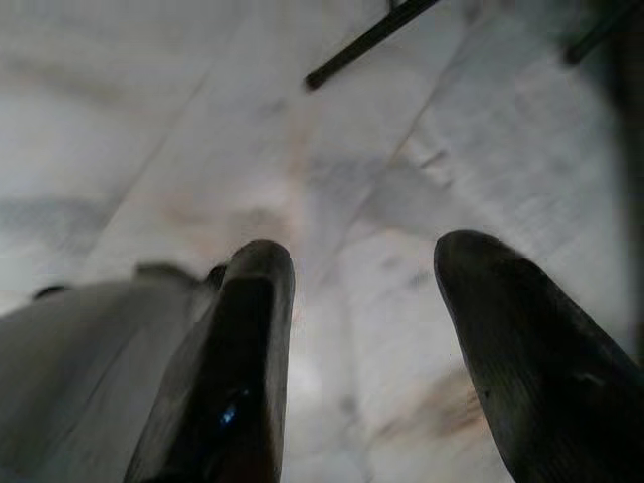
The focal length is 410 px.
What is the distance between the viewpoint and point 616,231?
0.812 meters

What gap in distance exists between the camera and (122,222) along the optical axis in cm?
62.4

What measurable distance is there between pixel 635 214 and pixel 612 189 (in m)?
0.073

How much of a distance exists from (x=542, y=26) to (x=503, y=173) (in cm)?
34.3

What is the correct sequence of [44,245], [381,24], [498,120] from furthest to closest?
[498,120] → [44,245] → [381,24]

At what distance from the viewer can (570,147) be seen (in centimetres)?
78.8

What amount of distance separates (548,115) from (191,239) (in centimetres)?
69.6

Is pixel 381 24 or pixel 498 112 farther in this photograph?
pixel 498 112

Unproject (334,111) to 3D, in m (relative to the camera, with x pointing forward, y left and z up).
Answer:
(0.644, -0.020, 0.200)

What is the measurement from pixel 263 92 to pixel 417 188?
0.289m

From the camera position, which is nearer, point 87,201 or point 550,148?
point 87,201

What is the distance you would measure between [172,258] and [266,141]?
0.767 feet

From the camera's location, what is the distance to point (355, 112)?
64.8 cm

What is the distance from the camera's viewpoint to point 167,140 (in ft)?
2.052

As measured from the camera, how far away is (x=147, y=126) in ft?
2.044

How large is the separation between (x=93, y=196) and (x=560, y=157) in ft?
2.726

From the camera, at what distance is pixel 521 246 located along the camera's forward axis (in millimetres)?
719

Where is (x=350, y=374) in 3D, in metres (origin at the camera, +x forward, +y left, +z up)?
(0.660, -0.047, -0.224)

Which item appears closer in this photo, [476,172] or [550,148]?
[476,172]

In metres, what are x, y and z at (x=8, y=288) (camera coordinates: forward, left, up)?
(0.613, 0.476, -0.078)

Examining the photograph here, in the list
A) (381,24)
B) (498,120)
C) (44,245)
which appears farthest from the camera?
(498,120)

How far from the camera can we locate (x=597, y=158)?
31.97 inches

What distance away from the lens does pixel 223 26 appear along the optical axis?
627 mm
